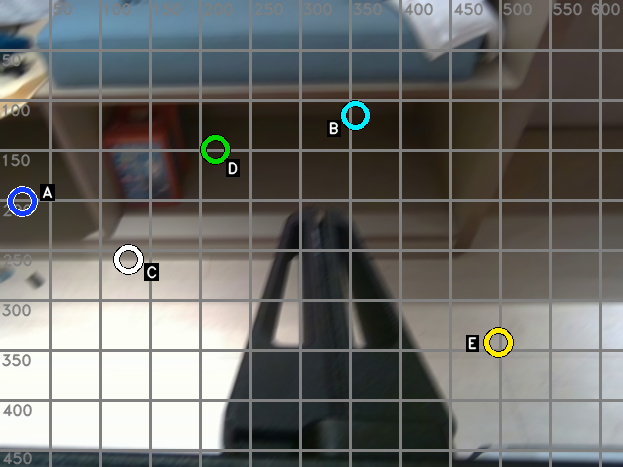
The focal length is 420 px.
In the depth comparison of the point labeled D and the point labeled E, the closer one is the point labeled E.
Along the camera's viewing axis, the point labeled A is 99 centimetres out.
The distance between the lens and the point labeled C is 97 centimetres.
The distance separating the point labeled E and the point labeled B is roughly 73 centimetres.
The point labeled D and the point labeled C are 38 centimetres apart.
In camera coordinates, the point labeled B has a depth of 126 centimetres.
